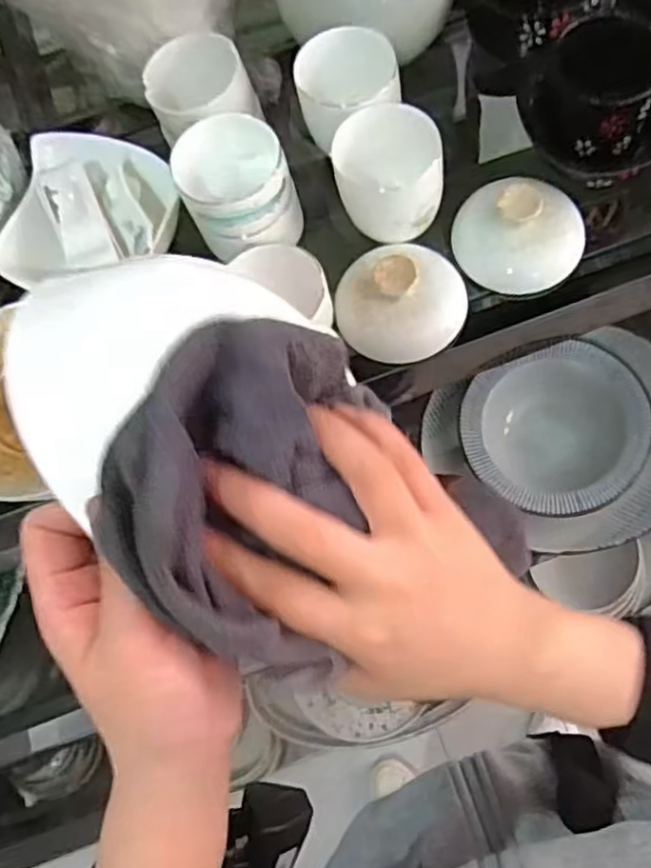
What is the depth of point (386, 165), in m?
0.442
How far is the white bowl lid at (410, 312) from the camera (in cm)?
47.9
